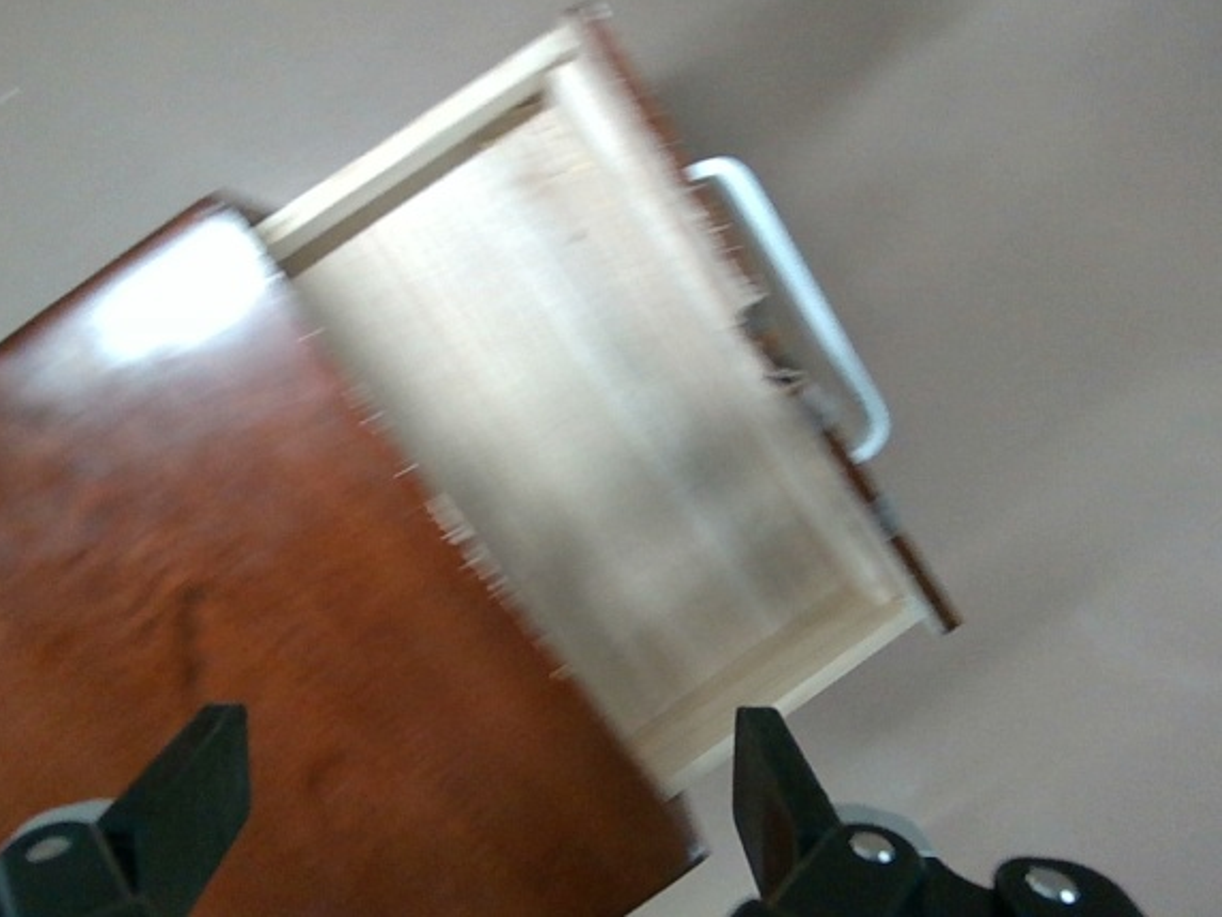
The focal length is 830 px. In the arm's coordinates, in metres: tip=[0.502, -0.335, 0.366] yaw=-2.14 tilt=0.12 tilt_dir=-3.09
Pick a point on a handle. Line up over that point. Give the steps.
Handle: at (731, 178)
Going straight down, the gripper lands at: (486, 441)
Error right in the picture ~ 0.119 m
Error up in the picture ~ 0.125 m
Picture right, in the arm's axes = (cos(yaw), sin(yaw)) = (cos(-2.14), sin(-2.14)) = (-0.539, -0.842)
Picture up, in the arm's axes = (-sin(yaw), cos(yaw)) = (0.842, -0.539)
Move = error right * picture right + error up * picture up = 0.119 * (-0.539, -0.842) + 0.125 * (0.842, -0.539) = (0.041, -0.168) m
Target = tip + move = (0.502, -0.335) + (0.041, -0.168) = (0.543, -0.503) m
Distance to move = sqrt(0.041**2 + (-0.168)**2) = 0.173 m
Lined up to begin with (within 0.02 m)? 0.173 >= 0.02, so no
